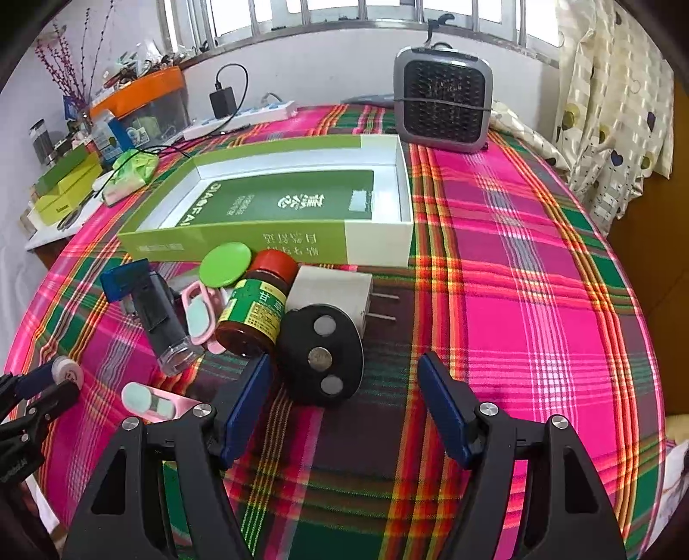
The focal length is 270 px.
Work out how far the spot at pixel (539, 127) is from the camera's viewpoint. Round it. That's 48 cm.
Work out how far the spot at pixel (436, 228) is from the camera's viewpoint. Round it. That's 18 cm.
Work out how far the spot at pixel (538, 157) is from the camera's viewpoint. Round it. That's 29 cm.
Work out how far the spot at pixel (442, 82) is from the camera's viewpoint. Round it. That's 21 cm.
